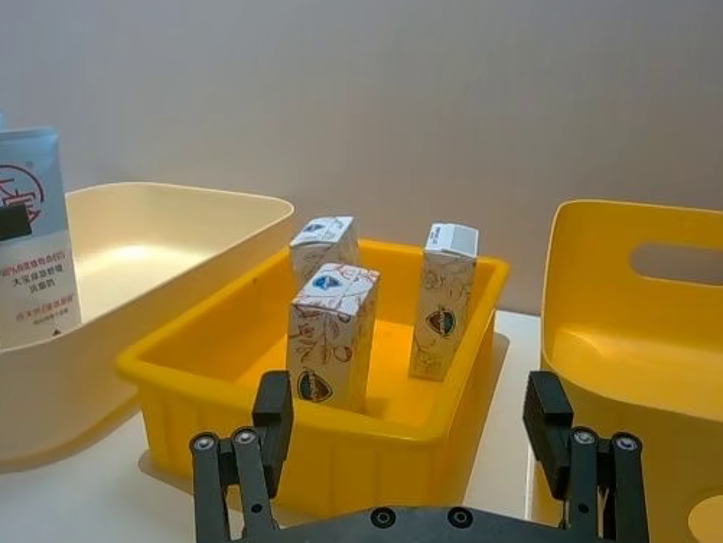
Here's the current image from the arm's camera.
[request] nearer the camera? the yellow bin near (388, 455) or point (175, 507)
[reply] the yellow bin near (388, 455)
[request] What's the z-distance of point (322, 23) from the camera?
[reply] 0.506 meters
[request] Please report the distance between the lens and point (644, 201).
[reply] 0.456 meters
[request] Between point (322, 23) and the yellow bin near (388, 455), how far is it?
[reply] 0.398 meters
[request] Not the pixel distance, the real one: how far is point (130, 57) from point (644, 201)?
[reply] 0.519 meters
